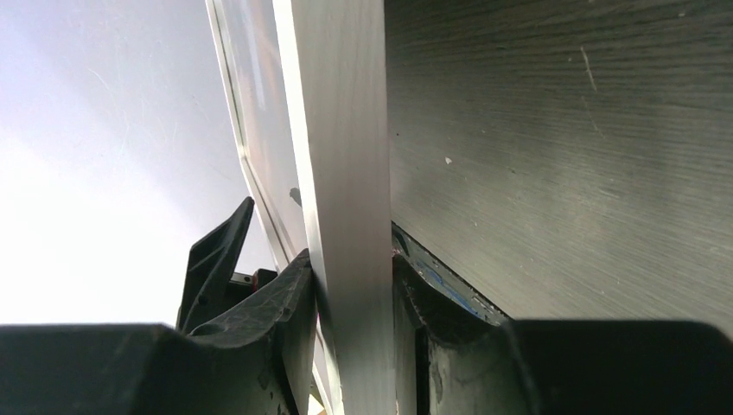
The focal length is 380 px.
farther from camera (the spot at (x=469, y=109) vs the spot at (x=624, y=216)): The spot at (x=469, y=109)
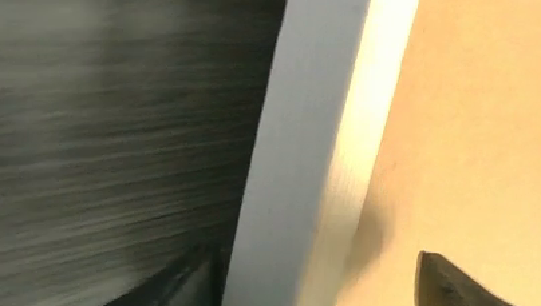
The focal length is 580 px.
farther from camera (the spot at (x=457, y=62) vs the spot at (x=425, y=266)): The spot at (x=457, y=62)
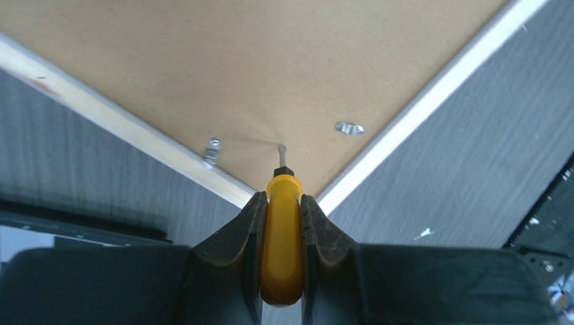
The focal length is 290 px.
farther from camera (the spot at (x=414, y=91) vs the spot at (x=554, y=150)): The spot at (x=554, y=150)
